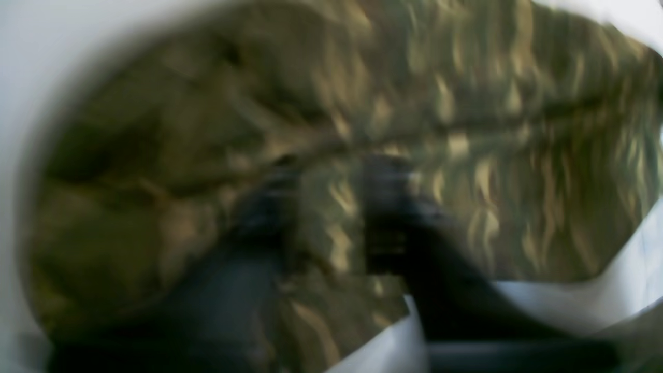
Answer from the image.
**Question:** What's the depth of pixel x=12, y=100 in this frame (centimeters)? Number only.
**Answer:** 15.0

